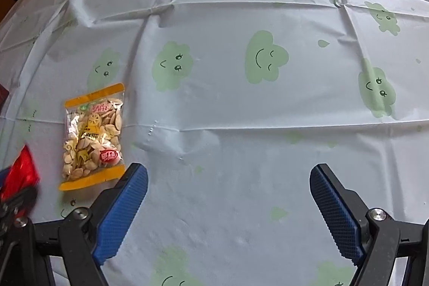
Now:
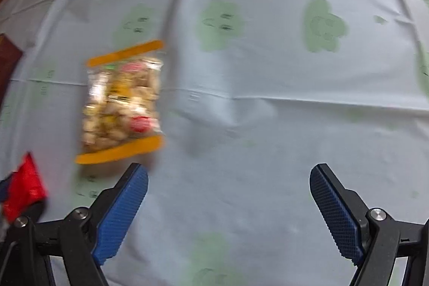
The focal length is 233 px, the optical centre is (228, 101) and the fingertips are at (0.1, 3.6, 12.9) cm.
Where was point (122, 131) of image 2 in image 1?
[94, 162]
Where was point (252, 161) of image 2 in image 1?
[201, 184]
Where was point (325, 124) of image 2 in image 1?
[266, 147]
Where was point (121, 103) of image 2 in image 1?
[92, 138]
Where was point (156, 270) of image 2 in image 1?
[129, 279]
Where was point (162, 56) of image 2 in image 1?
[124, 97]
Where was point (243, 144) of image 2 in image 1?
[193, 169]
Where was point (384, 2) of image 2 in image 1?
[329, 25]
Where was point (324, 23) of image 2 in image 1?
[267, 55]
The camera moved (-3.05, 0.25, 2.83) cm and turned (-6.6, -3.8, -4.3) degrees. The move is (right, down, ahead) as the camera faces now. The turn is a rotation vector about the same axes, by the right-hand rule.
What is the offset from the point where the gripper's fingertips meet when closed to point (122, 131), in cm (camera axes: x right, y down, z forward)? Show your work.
Same point in image 1: (94, 162)
Lens distortion: too large to triangulate
Depth by eye ≈ 15.8 cm
Right of the camera ≈ -7.8 cm
Down from the camera ≈ 2.2 cm
Offset = (right, down, depth) - fingertips = (-7.8, 2.2, 15.8) - (0.1, 3.6, 12.9) = (-7.9, -1.4, 2.9) cm
Between the fingers? no
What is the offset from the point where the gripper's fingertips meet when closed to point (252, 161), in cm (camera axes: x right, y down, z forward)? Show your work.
Same point in image 1: (201, 184)
Lens distortion: small
Without the rotation = (201, 184) rotated by (6.6, 3.8, 4.3) degrees = (212, 153)
Shift in x = 212 - 252 = -40 px
Pixels from centre = 212 - 228 = -16 px
Depth = (focal length * move right - pixels from centre * move ahead) / shift = (233 * (-3.05) - (-16) * 2.83) / (-40) = (-710.65 - (-45.28)) / (-40) = -665.37 / (-40) = 16.6 cm
Right of the camera ≈ 1.8 cm
Down from the camera ≈ 4.4 cm
Offset = (right, down, depth) - fingertips = (1.8, 4.4, 16.6) - (0.1, 3.6, 12.9) = (1.7, 0.8, 3.7) cm
Between the fingers? no
